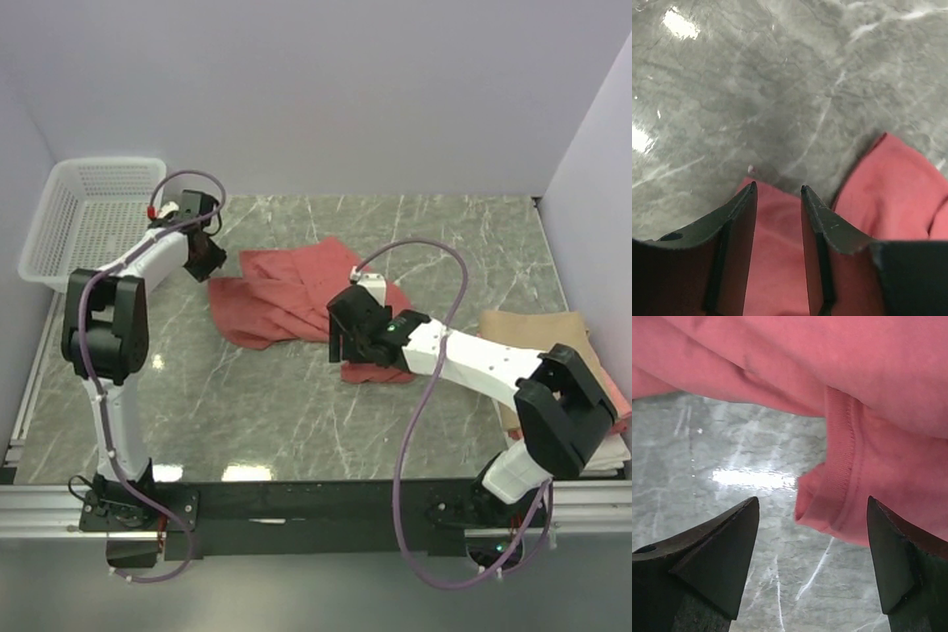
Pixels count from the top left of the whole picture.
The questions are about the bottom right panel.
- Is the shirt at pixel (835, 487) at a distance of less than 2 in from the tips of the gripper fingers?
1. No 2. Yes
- 2. Yes
